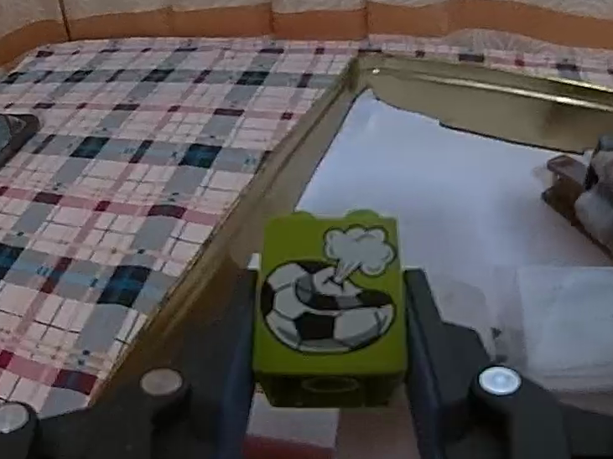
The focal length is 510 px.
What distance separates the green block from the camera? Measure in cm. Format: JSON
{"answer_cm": 9.9}

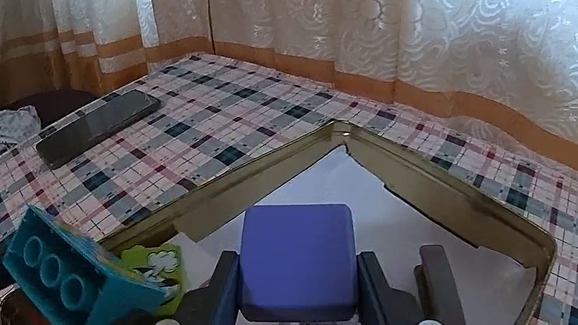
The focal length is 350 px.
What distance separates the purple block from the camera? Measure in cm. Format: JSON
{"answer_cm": 11.4}

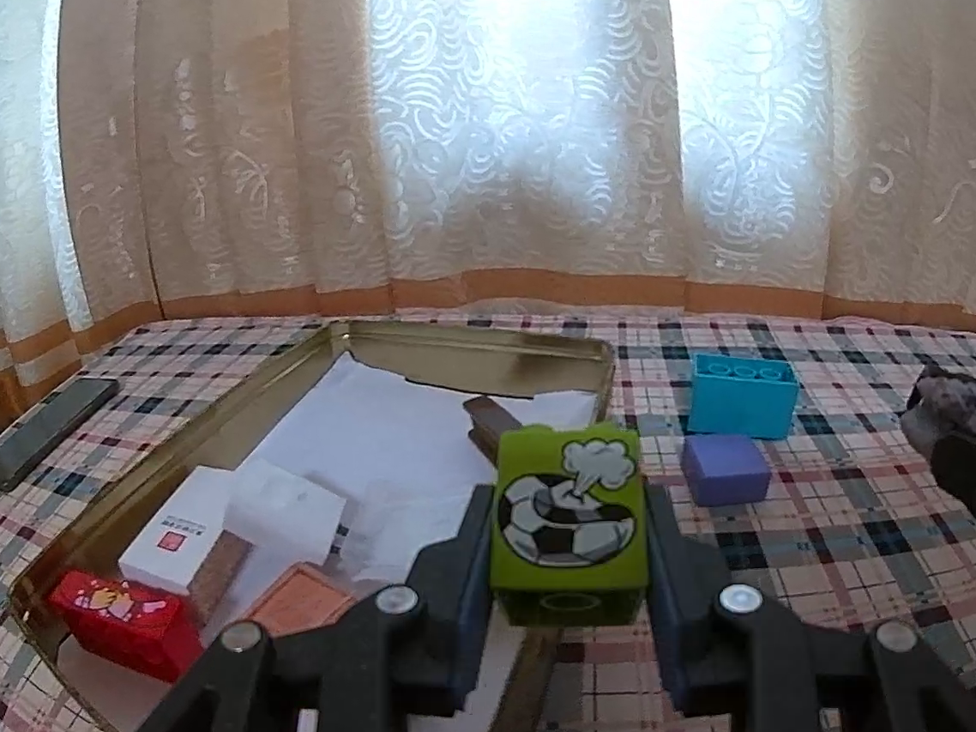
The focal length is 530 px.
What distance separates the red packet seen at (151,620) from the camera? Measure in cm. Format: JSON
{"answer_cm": 12.2}

